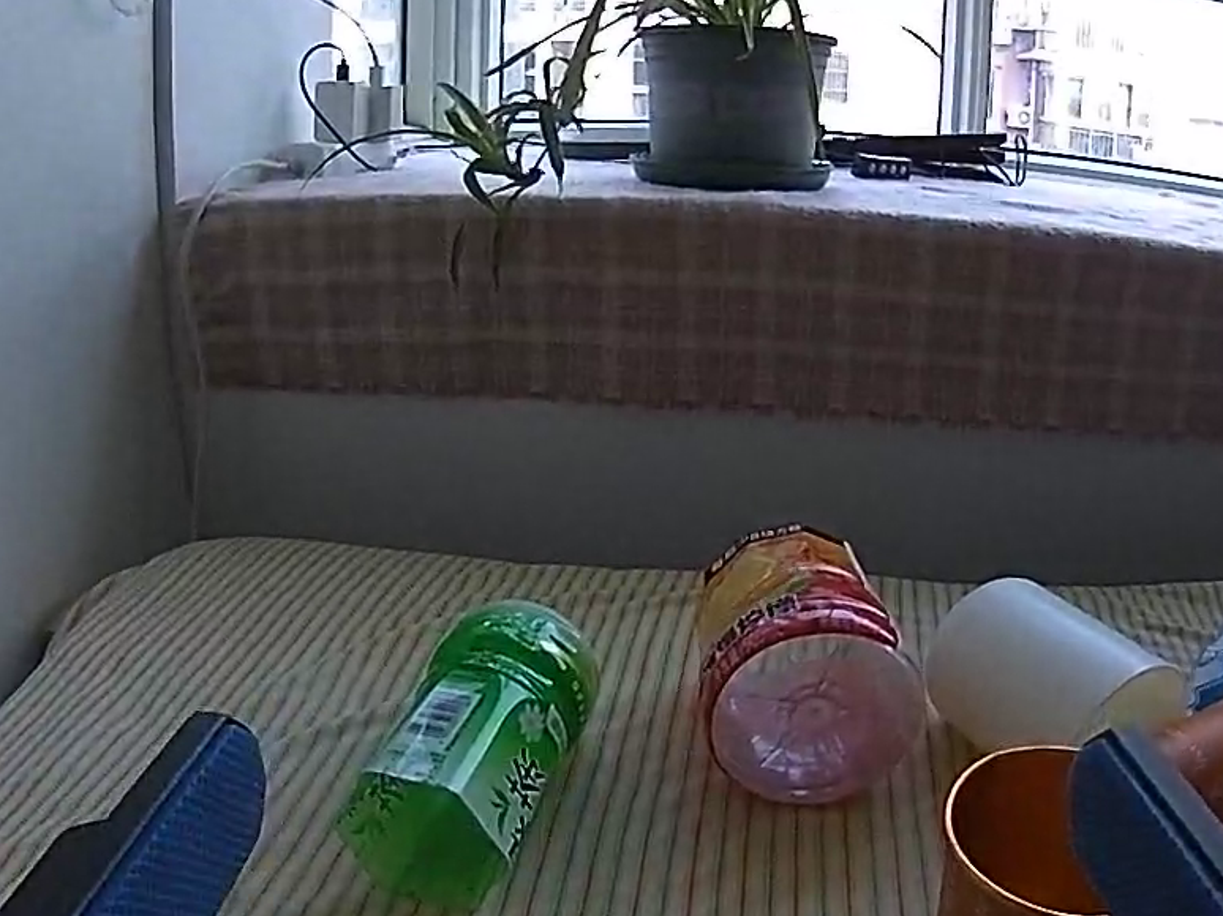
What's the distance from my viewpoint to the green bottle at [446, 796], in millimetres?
282 mm
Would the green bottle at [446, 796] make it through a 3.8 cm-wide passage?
no
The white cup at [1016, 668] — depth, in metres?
0.350 m
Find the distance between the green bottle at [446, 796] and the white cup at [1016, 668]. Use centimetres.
21.5 cm
